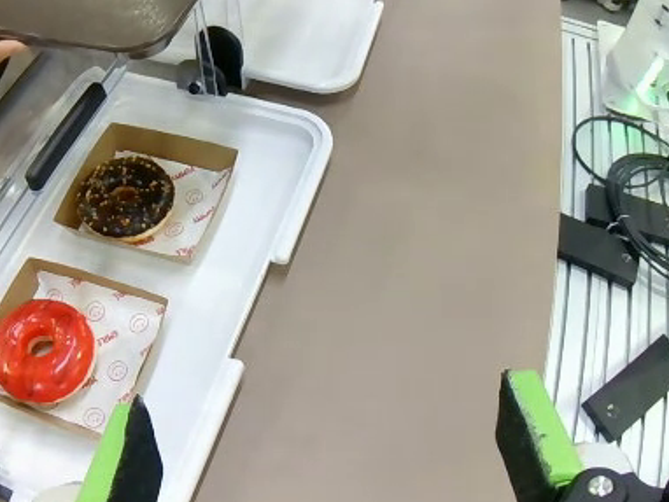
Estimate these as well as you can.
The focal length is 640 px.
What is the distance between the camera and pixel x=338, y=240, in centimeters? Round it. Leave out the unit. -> 60
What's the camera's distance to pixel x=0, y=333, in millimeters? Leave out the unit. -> 482
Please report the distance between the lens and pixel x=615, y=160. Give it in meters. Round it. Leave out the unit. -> 0.88
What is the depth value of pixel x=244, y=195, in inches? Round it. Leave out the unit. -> 24
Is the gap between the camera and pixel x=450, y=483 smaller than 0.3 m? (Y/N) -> N
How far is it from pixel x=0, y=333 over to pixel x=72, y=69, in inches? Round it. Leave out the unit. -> 9
